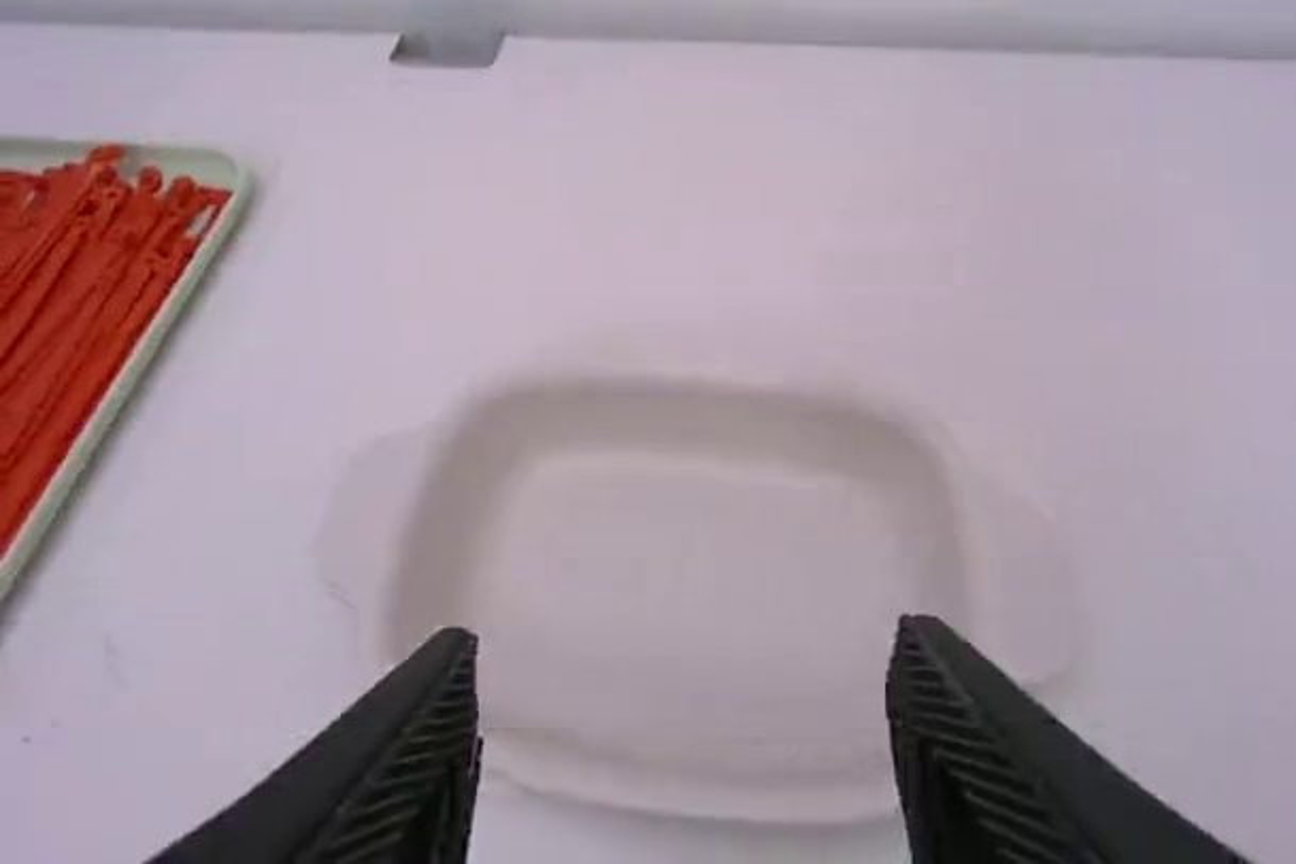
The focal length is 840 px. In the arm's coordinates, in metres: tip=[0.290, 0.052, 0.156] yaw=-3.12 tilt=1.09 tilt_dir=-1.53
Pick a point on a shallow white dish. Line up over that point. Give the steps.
Shallow white dish: at (684, 565)
Where the gripper would land: (721, 857)
Gap right in the image: about -0.010 m
Gap up in the image: about 0.092 m
Image right, in the arm's axes = (cos(yaw), sin(yaw)) = (cos(-3.12), sin(-3.12)) = (-1.000, -0.022)
Image up, in the arm's axes = (-sin(yaw), cos(yaw)) = (0.022, -1.000)
Move = gap right * image right + gap up * image up = -0.010 * (-1.000, -0.022) + 0.092 * (0.022, -1.000) = (0.012, -0.092) m
New position = tip + move = (0.290, 0.052) + (0.012, -0.092) = (0.302, -0.040) m
Distance to move = sqrt(0.012^2 + (-0.092)^2) = 0.093 m
Lined up to begin with (within 0.02 m)? 0.093 >= 0.02, so no
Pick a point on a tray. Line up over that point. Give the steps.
Tray: at (209, 167)
Where the gripper would land: (721, 857)
Gap right in the image: about -0.261 m
Gap up in the image: about 0.317 m
Image right, in the arm's axes = (cos(yaw), sin(yaw)) = (cos(-3.12), sin(-3.12)) = (-1.000, -0.022)
Image up, in the arm's axes = (-sin(yaw), cos(yaw)) = (0.022, -1.000)
Move = gap right * image right + gap up * image up = -0.261 * (-1.000, -0.022) + 0.317 * (0.022, -1.000) = (0.268, -0.311) m
New position = tip + move = (0.290, 0.052) + (0.268, -0.311) = (0.558, -0.259) m
Distance to move = sqrt(0.268^2 + (-0.311)^2) = 0.411 m
Lined up to begin with (within 0.02 m)? 0.411 >= 0.02, so no
